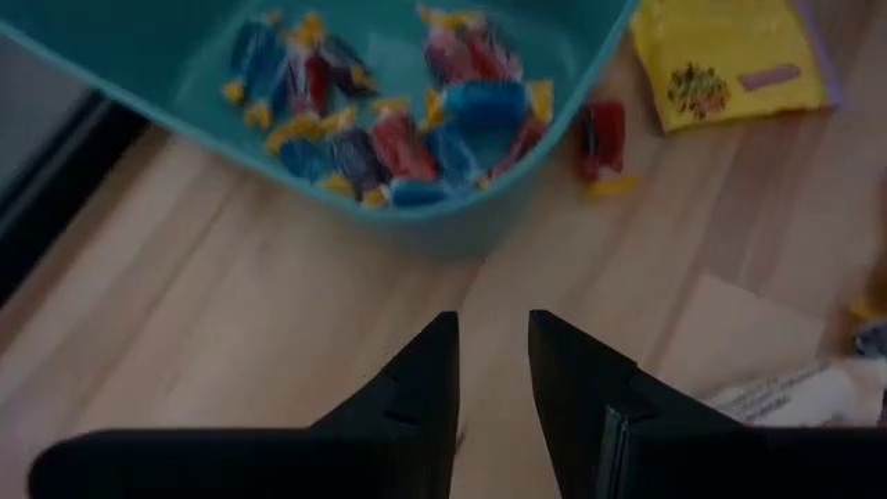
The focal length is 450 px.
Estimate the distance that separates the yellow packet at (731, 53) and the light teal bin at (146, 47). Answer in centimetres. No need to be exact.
25 centimeters.
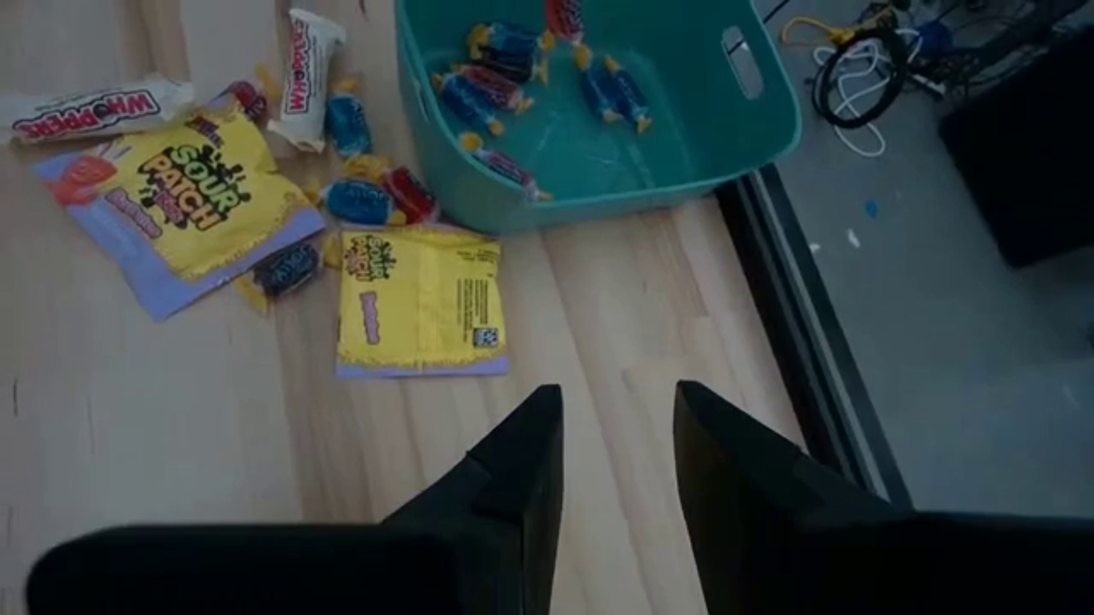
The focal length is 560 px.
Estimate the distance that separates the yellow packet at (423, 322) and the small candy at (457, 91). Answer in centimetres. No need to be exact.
14 centimeters.
